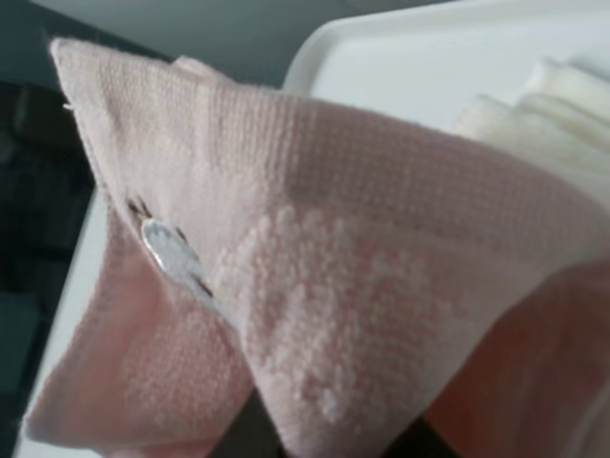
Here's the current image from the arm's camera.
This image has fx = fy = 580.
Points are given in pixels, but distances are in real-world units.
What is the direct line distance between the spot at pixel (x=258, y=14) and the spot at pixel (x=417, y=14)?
about 20.3 centimeters

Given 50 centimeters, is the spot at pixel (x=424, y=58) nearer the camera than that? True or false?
true

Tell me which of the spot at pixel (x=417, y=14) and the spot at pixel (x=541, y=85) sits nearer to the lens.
the spot at pixel (x=541, y=85)

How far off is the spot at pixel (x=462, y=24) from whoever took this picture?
about 27.4 centimeters

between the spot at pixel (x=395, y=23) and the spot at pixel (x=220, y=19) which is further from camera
the spot at pixel (x=220, y=19)

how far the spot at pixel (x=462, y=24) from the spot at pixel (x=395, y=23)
about 4.4 centimeters

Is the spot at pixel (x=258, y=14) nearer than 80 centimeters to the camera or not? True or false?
true

